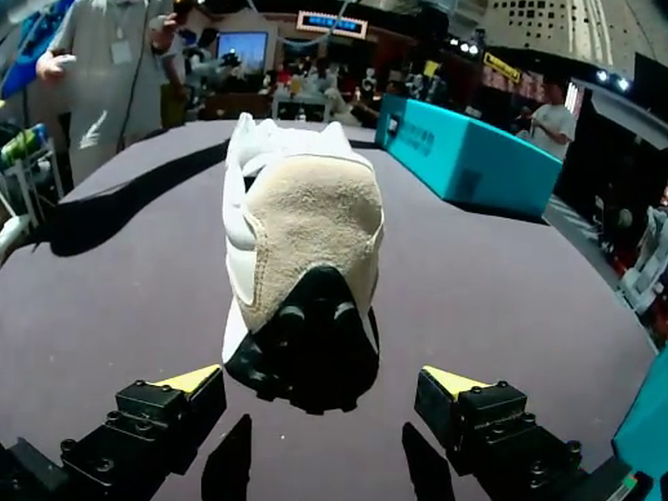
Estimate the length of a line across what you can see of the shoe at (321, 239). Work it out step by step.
True size ≈ 6.4 cm
Edges: (225, 239), (380, 240)
Size in the image = √((380 - 225)² + (240 - 239)²) = 155 px
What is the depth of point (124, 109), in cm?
61.7
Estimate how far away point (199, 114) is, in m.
3.160
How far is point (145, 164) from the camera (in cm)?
40.1
